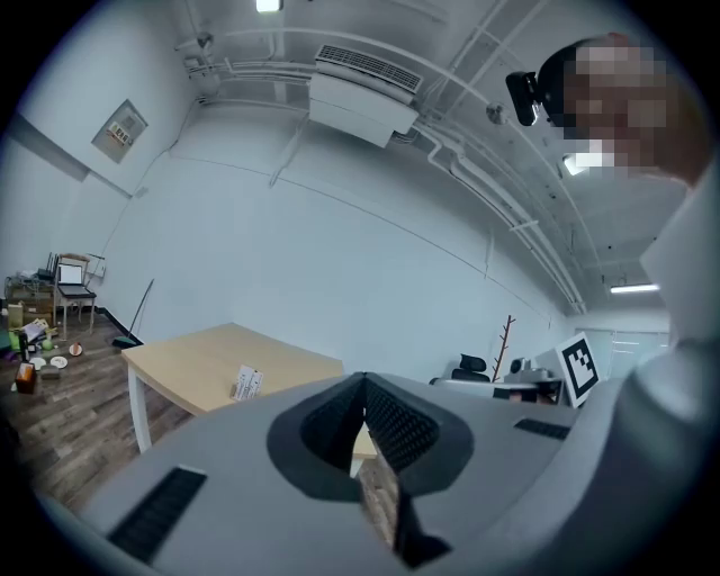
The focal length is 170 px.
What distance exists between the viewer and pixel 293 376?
80.1cm

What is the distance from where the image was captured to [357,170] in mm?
1560

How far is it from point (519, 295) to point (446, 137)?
7.636ft

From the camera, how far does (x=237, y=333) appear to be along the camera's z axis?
3.412ft

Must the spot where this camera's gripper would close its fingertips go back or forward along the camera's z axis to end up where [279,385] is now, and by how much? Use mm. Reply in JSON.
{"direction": "forward", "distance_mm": 556}

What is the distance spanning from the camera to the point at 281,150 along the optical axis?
4.504 ft

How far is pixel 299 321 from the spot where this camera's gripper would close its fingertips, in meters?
1.350

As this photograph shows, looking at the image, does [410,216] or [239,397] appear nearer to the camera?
[239,397]

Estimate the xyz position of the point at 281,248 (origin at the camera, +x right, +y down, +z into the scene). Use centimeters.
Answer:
(-67.0, -33.5, 133.9)

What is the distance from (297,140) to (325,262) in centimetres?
147.3

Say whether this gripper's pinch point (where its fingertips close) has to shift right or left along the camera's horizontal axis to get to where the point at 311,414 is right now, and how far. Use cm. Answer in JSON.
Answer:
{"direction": "left", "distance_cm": 3.0}

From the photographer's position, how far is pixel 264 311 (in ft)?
4.200

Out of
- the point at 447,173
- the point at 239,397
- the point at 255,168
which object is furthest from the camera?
the point at 447,173

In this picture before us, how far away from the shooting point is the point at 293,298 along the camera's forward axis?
52.63 inches

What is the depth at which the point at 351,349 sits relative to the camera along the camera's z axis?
55.83 inches

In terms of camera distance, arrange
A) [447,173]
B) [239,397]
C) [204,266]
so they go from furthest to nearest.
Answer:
1. [447,173]
2. [204,266]
3. [239,397]

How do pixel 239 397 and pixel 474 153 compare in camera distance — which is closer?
pixel 239 397

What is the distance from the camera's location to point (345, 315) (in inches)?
56.08

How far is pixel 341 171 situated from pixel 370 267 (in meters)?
1.041

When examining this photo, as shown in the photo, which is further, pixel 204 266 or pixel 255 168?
pixel 255 168

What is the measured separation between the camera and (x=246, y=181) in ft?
4.215

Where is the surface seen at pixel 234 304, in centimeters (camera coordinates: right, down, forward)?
(-105.5, 14.0, 122.3)

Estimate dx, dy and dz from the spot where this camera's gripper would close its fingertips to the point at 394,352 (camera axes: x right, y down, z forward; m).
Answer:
(0.300, 0.552, 1.392)

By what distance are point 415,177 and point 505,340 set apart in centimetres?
215.4

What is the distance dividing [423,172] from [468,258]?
1156mm

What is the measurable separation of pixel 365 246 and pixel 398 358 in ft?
3.549

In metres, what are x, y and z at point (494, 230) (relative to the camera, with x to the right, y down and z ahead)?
(1.867, -0.809, 1.955)
